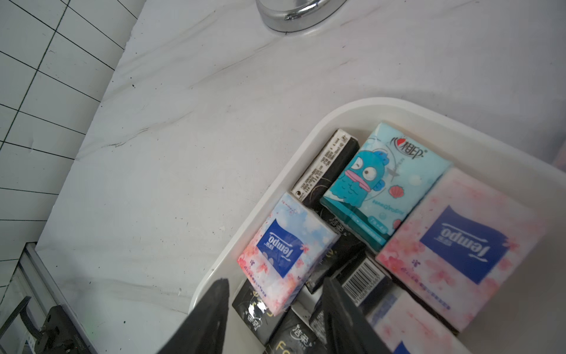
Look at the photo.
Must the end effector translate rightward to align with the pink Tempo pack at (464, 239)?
yes
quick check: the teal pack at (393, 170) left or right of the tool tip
right
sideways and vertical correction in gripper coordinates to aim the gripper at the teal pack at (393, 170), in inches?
right: 3.2 in, up: 1.2 in
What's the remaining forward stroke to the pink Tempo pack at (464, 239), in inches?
about 1.1 in
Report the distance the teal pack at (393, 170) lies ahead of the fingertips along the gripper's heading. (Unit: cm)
about 6.5 cm
